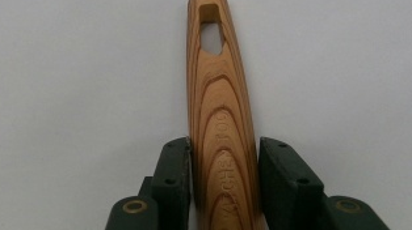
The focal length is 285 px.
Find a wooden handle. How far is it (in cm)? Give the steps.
Location: (226, 145)
Edges: (193, 152), (254, 146)
Size in the image = sqrt((254 - 193)^2 + (152 - 146)^2) = 61 px
Actual size: about 2.0 cm
Distance = focal length * actual size / size in the image = 285 * 2.0 / 61 = 9.3 cm
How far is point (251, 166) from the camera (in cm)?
9.0
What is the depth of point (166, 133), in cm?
11.3
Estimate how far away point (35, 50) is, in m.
0.12
